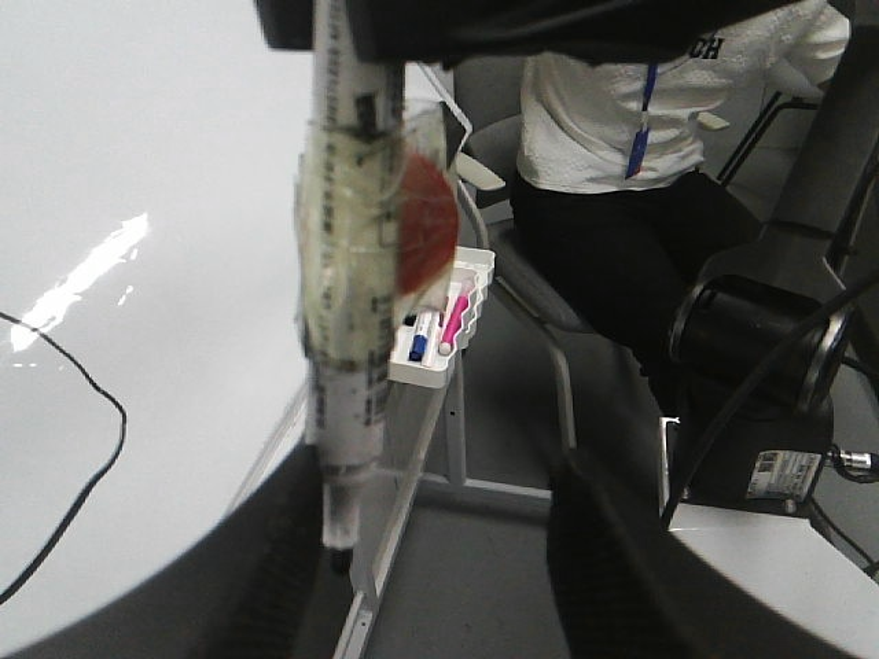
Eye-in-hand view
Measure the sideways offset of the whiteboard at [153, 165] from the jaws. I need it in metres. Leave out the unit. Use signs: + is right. -0.183
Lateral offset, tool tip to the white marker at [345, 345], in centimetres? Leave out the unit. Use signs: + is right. -1.6
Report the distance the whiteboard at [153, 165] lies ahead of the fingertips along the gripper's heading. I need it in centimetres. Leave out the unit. 35.4
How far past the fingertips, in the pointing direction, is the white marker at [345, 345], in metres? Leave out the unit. 0.008
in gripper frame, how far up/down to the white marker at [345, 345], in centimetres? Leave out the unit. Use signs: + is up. 2.4
